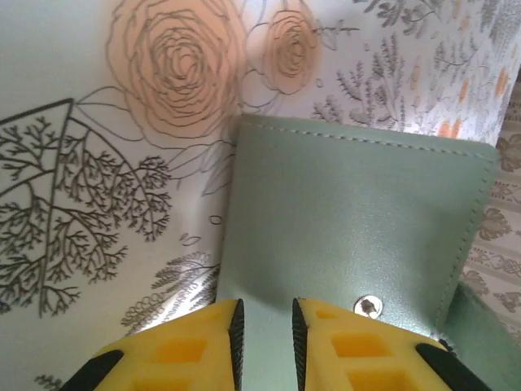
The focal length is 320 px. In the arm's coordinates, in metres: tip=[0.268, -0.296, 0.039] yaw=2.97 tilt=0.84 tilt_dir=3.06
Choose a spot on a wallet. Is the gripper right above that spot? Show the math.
Wallet: pixel (346, 213)
Spot straight below the gripper: (244, 296)
Offset right in the picture ≈ 0.022 m
Offset up in the picture ≈ 0.028 m
Picture right, in the arm's axes = (cos(yaw), sin(yaw)) = (cos(2.97), sin(2.97)) = (-0.985, 0.171)
Picture up, in the arm's axes = (-sin(yaw), cos(yaw)) = (-0.171, -0.985)
Move = offset right × picture right + offset up × picture up = 0.022 × (-0.985, 0.171) + 0.028 × (-0.171, -0.985) = (-0.026, -0.024) m
Goal = tip + move = (0.268, -0.296) + (-0.026, -0.024) = (0.242, -0.320) m
Distance to move = √((-0.026)² + (-0.024)²) = 0.035 m
Lined up (within 0.02 m)? 0.035 ≥ 0.02, so no
